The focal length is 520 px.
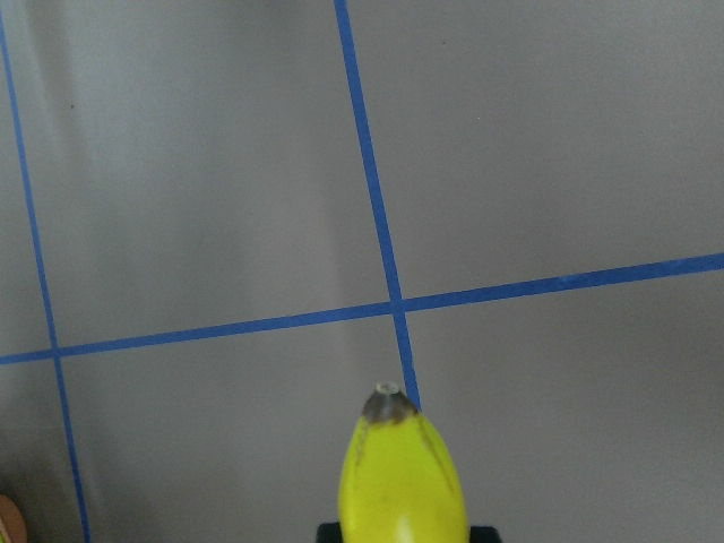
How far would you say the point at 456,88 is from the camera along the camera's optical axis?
14.94 inches

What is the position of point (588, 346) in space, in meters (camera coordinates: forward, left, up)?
(0.354, -0.154, -0.052)

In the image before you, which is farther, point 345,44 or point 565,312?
point 345,44

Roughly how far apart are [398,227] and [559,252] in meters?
0.118

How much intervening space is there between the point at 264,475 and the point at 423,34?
1.281 ft

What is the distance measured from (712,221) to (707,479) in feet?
0.538

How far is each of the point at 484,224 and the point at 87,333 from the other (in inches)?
16.61

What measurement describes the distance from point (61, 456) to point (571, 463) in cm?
52.3

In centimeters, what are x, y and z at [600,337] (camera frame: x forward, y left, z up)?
(35.1, -16.0, -4.6)

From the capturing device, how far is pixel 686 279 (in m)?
0.330

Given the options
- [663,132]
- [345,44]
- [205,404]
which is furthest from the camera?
[205,404]

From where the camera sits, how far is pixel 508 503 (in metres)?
0.382

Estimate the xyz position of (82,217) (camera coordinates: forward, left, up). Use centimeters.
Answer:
(53.6, 28.8, 5.3)

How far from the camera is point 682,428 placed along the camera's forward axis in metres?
0.335

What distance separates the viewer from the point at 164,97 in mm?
485

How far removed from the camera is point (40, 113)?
552 mm

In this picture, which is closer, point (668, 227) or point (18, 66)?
point (668, 227)

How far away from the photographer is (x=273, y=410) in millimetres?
458

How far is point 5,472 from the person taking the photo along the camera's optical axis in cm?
61.2

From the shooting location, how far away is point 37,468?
1.928 ft

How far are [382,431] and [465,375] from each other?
265 mm

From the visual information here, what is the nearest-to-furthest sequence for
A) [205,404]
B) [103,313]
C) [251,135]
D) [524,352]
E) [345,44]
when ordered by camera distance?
[524,352] < [345,44] < [251,135] < [205,404] < [103,313]
